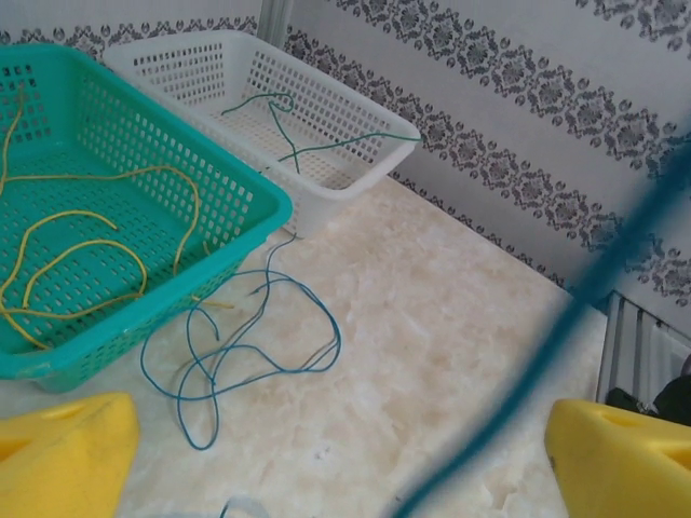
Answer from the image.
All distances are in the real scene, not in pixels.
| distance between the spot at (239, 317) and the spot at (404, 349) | 18 cm. |
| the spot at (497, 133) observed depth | 65 cm. |
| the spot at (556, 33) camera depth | 55 cm. |
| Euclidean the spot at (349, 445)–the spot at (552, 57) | 56 cm. |
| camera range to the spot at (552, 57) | 57 cm. |
